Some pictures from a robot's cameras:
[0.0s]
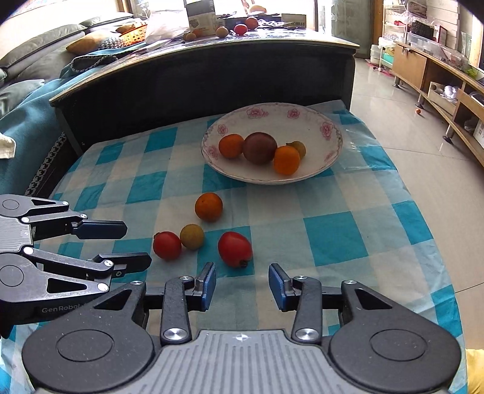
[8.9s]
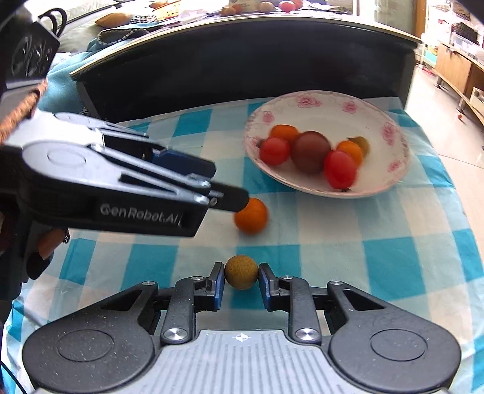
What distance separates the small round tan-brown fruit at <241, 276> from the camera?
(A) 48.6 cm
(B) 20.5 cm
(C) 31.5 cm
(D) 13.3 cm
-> D
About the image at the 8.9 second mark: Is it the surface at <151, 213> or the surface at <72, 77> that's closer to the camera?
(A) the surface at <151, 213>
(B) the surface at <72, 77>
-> A
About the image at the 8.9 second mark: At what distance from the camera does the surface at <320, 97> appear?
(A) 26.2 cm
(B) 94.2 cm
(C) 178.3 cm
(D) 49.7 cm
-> A
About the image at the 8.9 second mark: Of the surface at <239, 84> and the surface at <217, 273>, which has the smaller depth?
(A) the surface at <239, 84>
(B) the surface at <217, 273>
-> B
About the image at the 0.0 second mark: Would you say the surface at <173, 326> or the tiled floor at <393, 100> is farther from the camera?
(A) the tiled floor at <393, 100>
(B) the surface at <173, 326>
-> A
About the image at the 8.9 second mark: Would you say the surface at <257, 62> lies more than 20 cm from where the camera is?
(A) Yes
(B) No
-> A
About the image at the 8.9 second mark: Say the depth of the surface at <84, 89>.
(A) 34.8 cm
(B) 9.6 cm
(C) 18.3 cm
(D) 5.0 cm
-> A
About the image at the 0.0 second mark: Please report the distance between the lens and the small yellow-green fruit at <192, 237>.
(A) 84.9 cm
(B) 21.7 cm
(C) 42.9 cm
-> B
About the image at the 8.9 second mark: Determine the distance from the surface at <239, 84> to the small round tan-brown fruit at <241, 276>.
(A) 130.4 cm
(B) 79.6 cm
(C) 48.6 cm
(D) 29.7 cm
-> D
